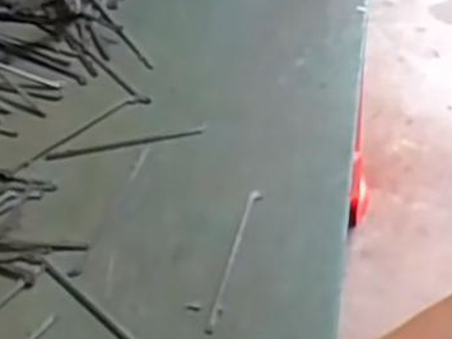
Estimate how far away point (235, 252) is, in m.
0.546
